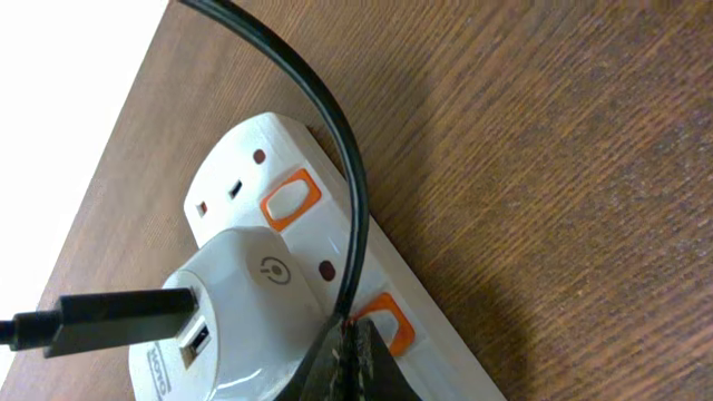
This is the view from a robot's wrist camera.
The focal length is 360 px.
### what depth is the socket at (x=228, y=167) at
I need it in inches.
6.0 inches from the camera.

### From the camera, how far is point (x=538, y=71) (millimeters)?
Looks like 108 millimeters.

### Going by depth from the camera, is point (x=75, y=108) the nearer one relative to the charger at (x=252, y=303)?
no

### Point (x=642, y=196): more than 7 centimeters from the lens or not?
yes

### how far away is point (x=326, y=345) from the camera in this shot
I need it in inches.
Point (x=326, y=345) sits about 2.9 inches away.

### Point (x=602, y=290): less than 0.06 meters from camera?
no

